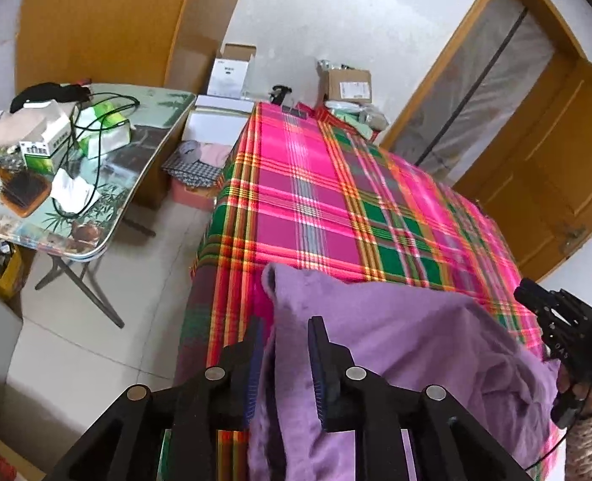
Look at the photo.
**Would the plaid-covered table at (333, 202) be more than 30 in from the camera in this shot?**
No.

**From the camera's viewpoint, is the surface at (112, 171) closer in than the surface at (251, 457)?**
No.

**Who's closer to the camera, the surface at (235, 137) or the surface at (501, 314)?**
The surface at (501, 314).

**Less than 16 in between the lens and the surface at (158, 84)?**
No.

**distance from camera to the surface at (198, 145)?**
Roughly 38.9 in.

